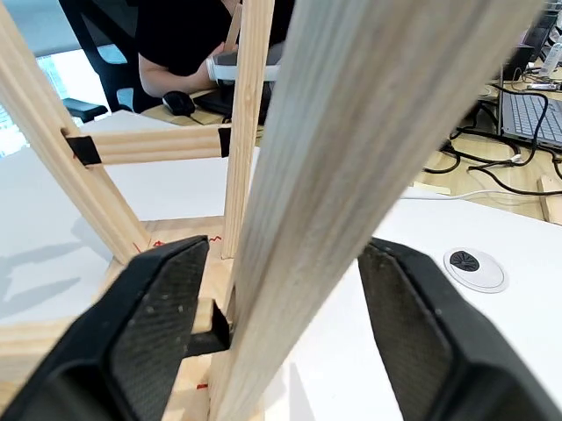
Check whether the distance from the camera to the spot at (284, 281) exceeds 4 cm. Return JSON.
Answer:
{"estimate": true}
Estimate the distance between the camera and the spot at (41, 95). (in cm) Return JSON.
Answer:
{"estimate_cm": 17.2}
How far does the spot at (439, 274) lie from the point of view of this shot (cm)? Return JSON.
Answer:
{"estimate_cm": 6.7}
the depth at the spot at (21, 91) (cm)? Return JSON.
Answer:
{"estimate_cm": 15.8}
Depth estimate for the spot at (445, 182), please. (in cm) Return JSON.
Answer:
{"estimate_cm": 40.1}
